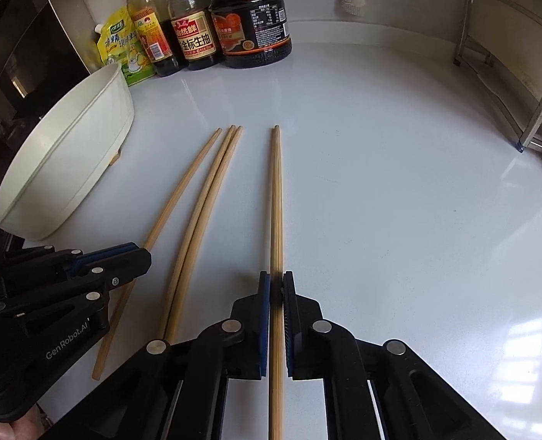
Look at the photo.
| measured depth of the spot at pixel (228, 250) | 15.3 cm |
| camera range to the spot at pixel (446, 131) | 17.5 cm |
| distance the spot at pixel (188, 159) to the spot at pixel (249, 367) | 18.5 cm |
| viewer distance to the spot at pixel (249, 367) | 6.5 cm |
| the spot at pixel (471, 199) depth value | 13.8 cm |
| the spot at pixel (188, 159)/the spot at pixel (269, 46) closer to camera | the spot at pixel (188, 159) |
